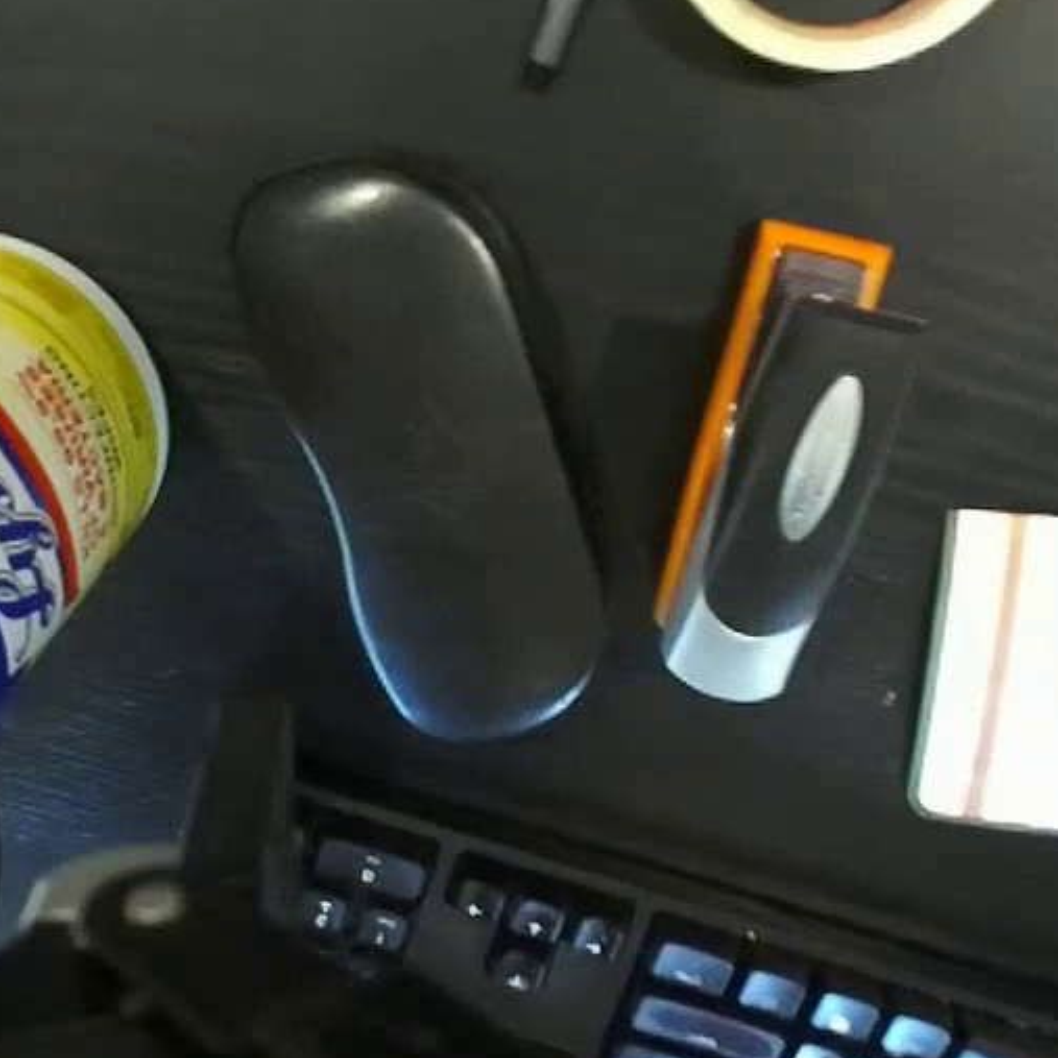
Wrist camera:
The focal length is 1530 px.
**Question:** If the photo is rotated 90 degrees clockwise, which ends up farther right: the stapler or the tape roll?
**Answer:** The tape roll.

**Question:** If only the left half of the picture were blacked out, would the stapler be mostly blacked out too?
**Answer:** No.

